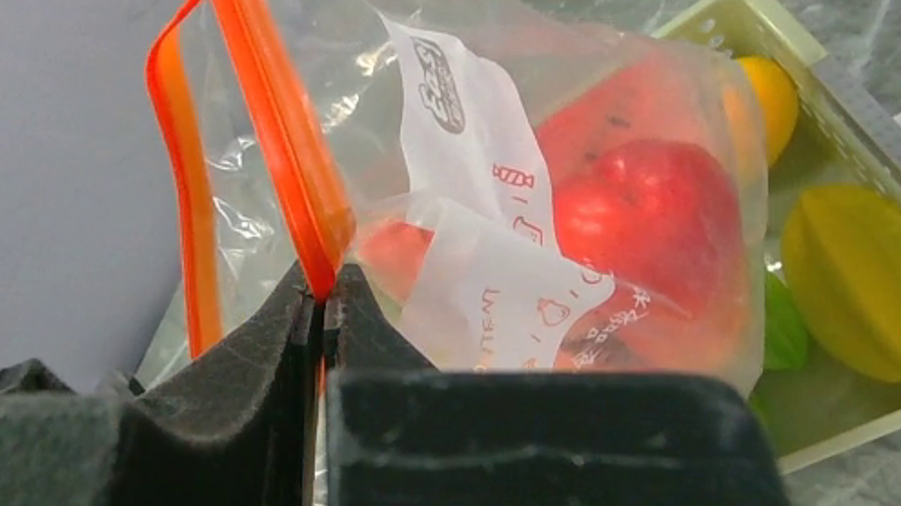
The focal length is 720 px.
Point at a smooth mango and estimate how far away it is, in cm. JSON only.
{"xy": [850, 246], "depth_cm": 31.0}
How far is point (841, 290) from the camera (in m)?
0.309
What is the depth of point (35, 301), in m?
0.656
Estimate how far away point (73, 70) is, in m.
0.614
